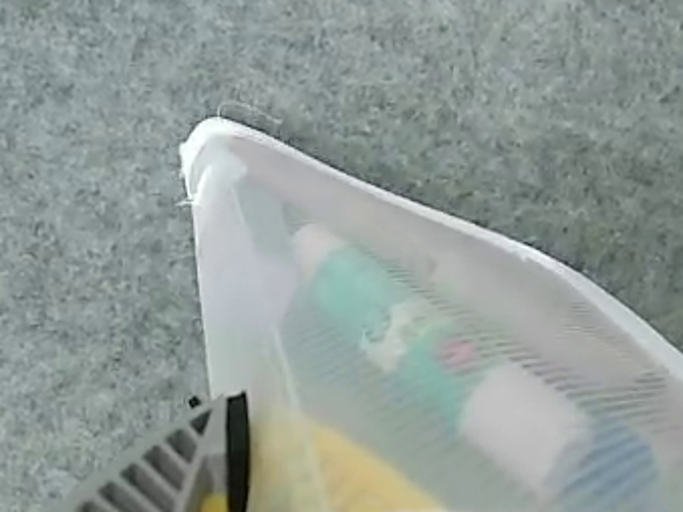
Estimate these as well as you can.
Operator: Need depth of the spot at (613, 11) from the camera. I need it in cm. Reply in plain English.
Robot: In camera coordinates, the spot at (613, 11) has a depth of 29.6 cm.
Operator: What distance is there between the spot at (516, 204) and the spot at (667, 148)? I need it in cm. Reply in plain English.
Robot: Measured in 3D, the distance from the spot at (516, 204) to the spot at (667, 148) is 5.3 cm.
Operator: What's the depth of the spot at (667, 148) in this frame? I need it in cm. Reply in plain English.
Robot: In this image, the depth of the spot at (667, 148) is roughly 29.8 cm.
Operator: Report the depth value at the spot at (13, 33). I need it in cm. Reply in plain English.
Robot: The spot at (13, 33) appears at a camera distance of 25.9 cm.
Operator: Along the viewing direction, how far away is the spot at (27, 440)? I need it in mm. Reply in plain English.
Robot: The range from the camera to the spot at (27, 440) is 257 mm.
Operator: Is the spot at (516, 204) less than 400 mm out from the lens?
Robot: yes
